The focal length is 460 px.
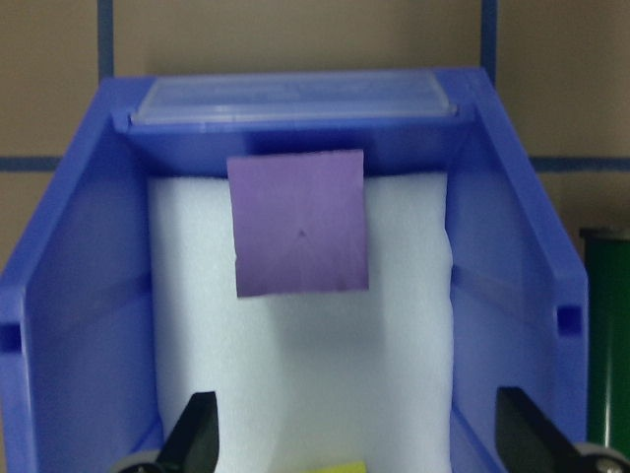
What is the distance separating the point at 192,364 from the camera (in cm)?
26.5

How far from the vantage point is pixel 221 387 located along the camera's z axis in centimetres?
26.5

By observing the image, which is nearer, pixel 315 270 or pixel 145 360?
pixel 315 270

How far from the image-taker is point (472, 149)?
0.223 metres

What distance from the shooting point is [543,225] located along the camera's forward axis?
0.554 ft

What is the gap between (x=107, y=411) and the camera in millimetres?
214

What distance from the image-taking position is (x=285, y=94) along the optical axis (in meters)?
0.230

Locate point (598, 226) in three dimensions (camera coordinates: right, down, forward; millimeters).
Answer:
(179, -7, 291)

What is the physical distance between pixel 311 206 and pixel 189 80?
0.102 meters

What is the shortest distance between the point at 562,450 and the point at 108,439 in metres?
0.194

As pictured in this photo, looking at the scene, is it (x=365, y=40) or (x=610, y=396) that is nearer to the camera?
(x=610, y=396)

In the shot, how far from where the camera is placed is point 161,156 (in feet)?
0.793

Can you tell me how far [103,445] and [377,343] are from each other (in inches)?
5.83

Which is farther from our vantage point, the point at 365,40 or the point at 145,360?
the point at 365,40

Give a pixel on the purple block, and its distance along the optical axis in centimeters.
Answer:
(300, 237), 20.3 centimeters

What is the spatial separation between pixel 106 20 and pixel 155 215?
0.434 feet

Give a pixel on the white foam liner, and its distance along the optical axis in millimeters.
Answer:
(306, 374), 265 millimeters

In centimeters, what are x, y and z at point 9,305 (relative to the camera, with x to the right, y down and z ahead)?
(-10.7, 2.4, 15.8)

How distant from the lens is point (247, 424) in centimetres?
26.6
